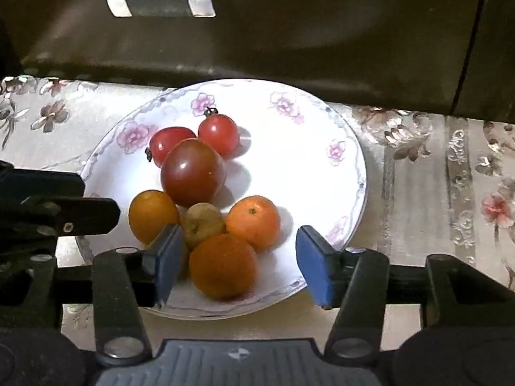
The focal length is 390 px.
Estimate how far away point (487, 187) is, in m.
0.23
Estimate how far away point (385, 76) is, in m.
0.27
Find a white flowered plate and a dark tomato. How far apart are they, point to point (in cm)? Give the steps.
White flowered plate: at (301, 158), depth ≈ 25.8 cm
Dark tomato: at (193, 168), depth ≈ 22.6 cm
Gap in the image plane ≈ 6.8 cm
Depth gap = 25.8 - 22.6 = 3.2 cm
Straight-line distance = √(gap in the image plane² + depth gap²) = √(6.8² + 3.2²) = 7.5 cm
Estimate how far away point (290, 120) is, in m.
0.27
